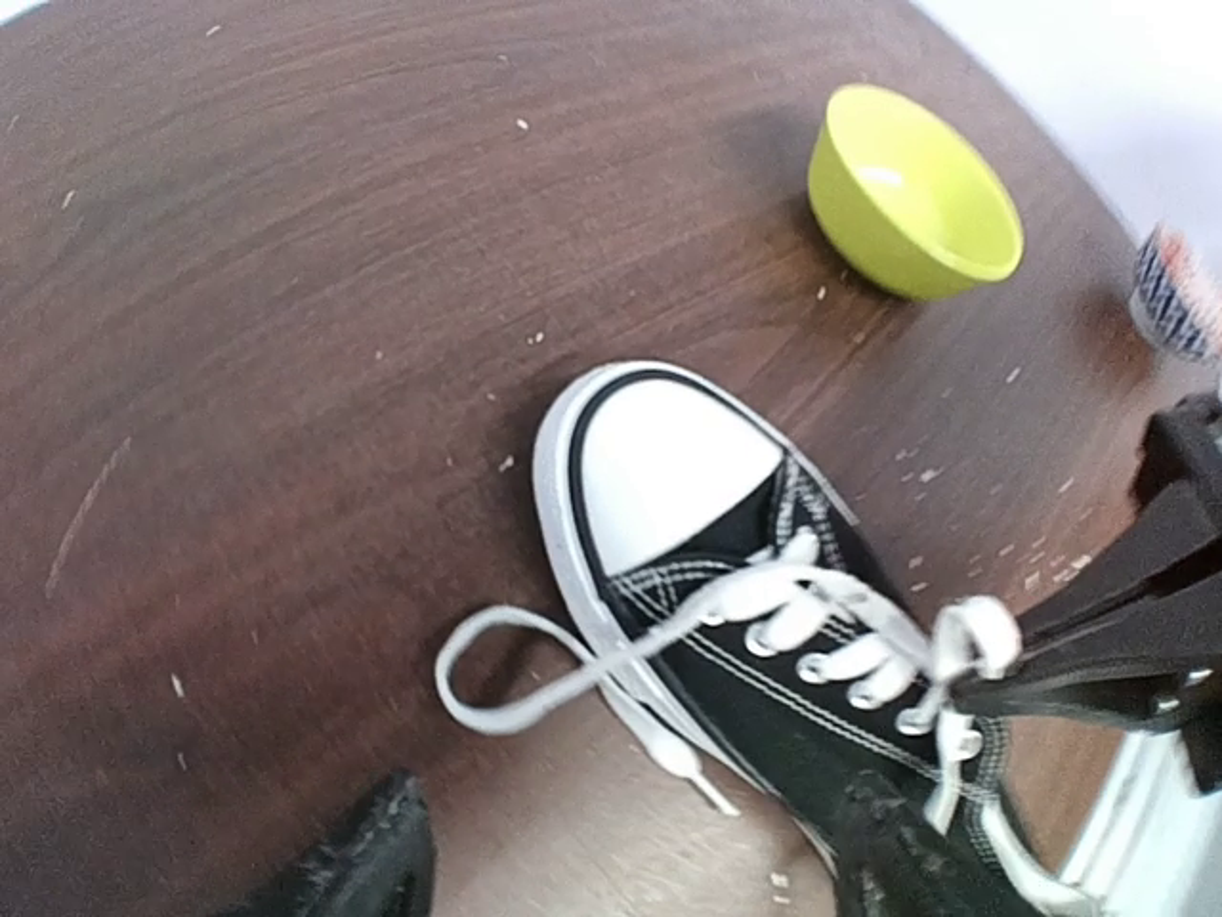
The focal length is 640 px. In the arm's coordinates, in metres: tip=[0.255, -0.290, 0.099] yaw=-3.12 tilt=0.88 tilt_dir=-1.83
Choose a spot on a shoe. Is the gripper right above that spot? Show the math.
Shoe: at (749, 631)
Going straight down, the gripper lands at: (534, 778)
Offset right in the image ≈ 0.047 m
Offset up in the image ≈ 0.040 m
Image right, in the arm's axes = (cos(yaw), sin(yaw)) = (cos(-3.12), sin(-3.12)) = (-1.000, -0.022)
Image up, in the arm's axes = (-sin(yaw), cos(yaw)) = (0.022, -1.000)
Move = offset right * image right + offset up * image up = 0.047 * (-1.000, -0.022) + 0.040 * (0.022, -1.000) = (-0.046, -0.041) m
Goal = tip + move = (0.255, -0.290) + (-0.046, -0.041) = (0.209, -0.331) m
Length of the move = sqrt((-0.046)^2 + (-0.041)^2) = 0.062 m
Lined up (within 0.02 m)? 0.062 >= 0.02, so no
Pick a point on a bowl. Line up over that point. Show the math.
Bowl: at (913, 209)
Going straight down, the gripper lands at: (534, 778)
Offset right in the image ≈ 0.173 m
Offset up in the image ≈ 0.259 m
Image right, in the arm's axes = (cos(yaw), sin(yaw)) = (cos(-3.12), sin(-3.12)) = (-1.000, -0.022)
Image up, in the arm's axes = (-sin(yaw), cos(yaw)) = (0.022, -1.000)
Move = offset right * image right + offset up * image up = 0.173 * (-1.000, -0.022) + 0.259 * (0.022, -1.000) = (-0.167, -0.263) m
Goal = tip + move = (0.255, -0.290) + (-0.167, -0.263) = (0.088, -0.553) m
Length of the move = sqrt((-0.167)^2 + (-0.263)^2) = 0.312 m
Lined up already (within 0.02 m)? 0.312 >= 0.02, so no
